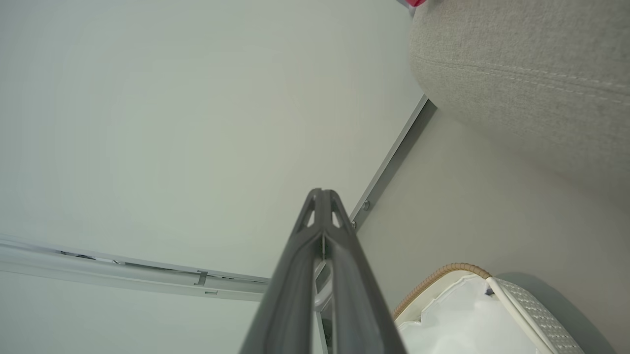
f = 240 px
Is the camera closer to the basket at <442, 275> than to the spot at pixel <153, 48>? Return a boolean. true
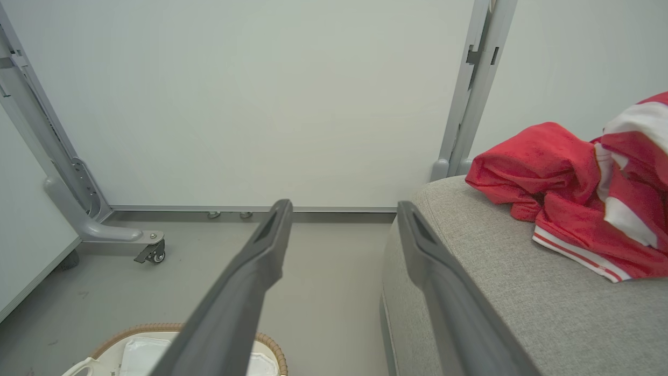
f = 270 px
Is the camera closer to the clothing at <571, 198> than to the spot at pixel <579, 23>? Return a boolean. true
